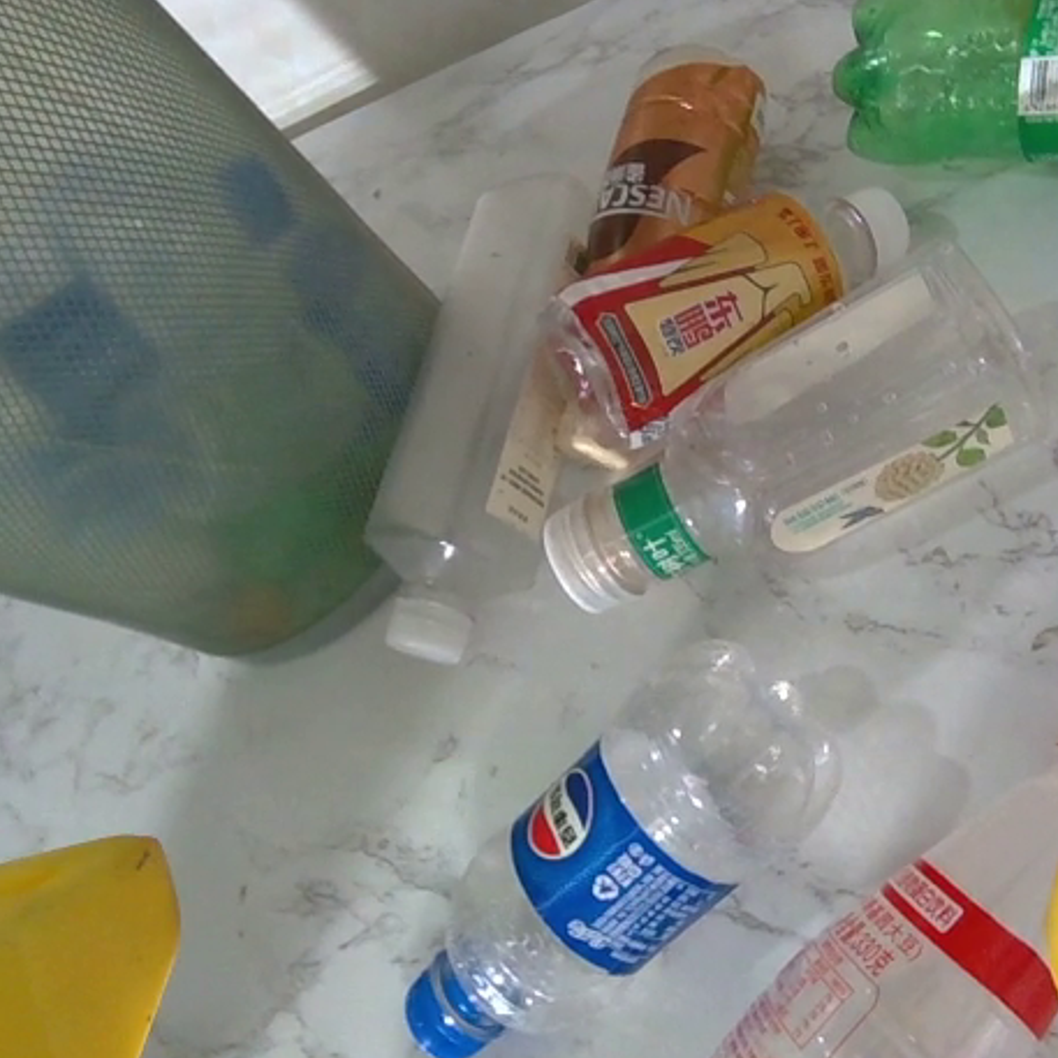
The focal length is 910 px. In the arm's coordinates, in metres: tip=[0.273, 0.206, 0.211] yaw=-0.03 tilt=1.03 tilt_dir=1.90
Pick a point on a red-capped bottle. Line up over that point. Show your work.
Red-capped bottle: at (978, 904)
Where the gripper would land: (942, 970)
Gap right in the picture ≈ 0.010 m
Gap up in the picture ≈ 0.014 m
Picture right, in the arm's axes = (cos(yaw), sin(yaw)) = (cos(-0.03), sin(-0.03)) = (1.000, -0.030)
Picture up, in the arm's axes = (-sin(yaw), cos(yaw)) = (0.030, 1.000)
Move = gap right × picture right + gap up × picture up = 0.010 × (1.000, -0.030) + 0.014 × (0.030, 1.000) = (0.010, 0.014) m
Target = tip + move = (0.273, 0.206) + (0.010, 0.014) = (0.283, 0.220) m
Distance to move = √(0.010² + 0.014²) = 0.017 m
Lined up already (within 0.02 m)? 0.017 < 0.02, so yes
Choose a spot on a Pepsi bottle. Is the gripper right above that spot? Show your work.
Pepsi bottle: at (630, 869)
Where the gripper would land: (942, 970)
Gap right in the picture ≈ -0.075 m
Gap up in the picture ≈ 0.027 m
Picture right, in the arm's axes = (cos(yaw), sin(yaw)) = (cos(-0.03), sin(-0.03)) = (1.000, -0.030)
Picture up, in the arm's axes = (-sin(yaw), cos(yaw)) = (0.030, 1.000)
Move = gap right × picture right + gap up × picture up = -0.075 × (1.000, -0.030) + 0.027 × (0.030, 1.000) = (-0.074, 0.029) m
Target = tip + move = (0.273, 0.206) + (-0.074, 0.029) = (0.199, 0.235) m
Distance to move = √((-0.074)² + 0.029²) = 0.079 m
Lined up (within 0.02 m)? 0.079 ≥ 0.02, so no
